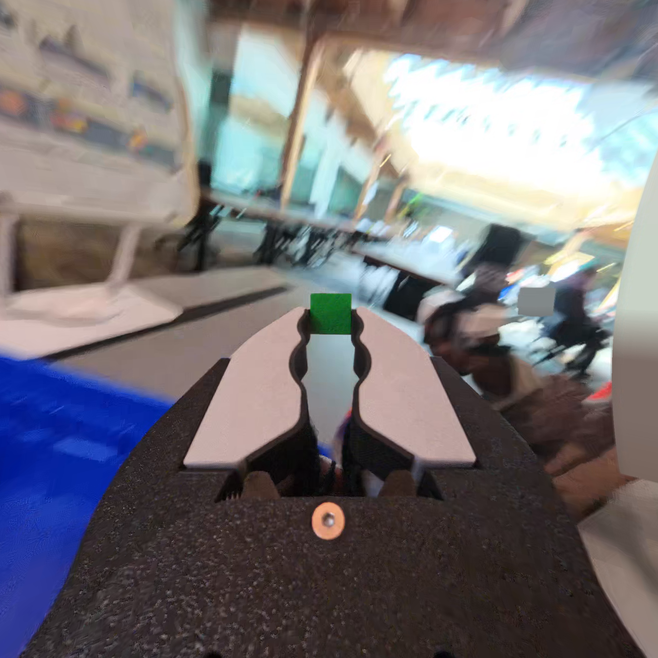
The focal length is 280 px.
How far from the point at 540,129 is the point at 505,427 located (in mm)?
5510

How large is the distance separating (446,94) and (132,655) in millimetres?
5359

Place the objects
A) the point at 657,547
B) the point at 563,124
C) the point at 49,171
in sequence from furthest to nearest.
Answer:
the point at 563,124, the point at 49,171, the point at 657,547

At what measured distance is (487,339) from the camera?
31.0 centimetres

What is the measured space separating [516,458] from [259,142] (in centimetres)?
580.7

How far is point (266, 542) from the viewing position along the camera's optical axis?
47 mm

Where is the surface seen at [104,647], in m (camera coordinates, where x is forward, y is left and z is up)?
(0.037, 0.030, -0.043)

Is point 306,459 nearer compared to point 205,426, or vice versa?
point 205,426

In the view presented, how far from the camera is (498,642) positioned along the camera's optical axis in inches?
1.47

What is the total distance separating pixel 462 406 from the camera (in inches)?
2.98

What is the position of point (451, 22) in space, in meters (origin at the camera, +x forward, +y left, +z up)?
(3.124, -1.390, 3.469)

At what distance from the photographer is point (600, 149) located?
148.48 inches

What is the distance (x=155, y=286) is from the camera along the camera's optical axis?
22.83 inches

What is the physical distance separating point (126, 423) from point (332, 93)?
5627 mm

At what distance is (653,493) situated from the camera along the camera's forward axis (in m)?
0.273

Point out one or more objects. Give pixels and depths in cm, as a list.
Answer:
- small green cube (330,313): 13.1 cm
- blue bin (53,445): 18.7 cm

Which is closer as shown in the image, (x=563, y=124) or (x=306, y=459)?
(x=306, y=459)

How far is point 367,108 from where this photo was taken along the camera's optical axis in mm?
4628
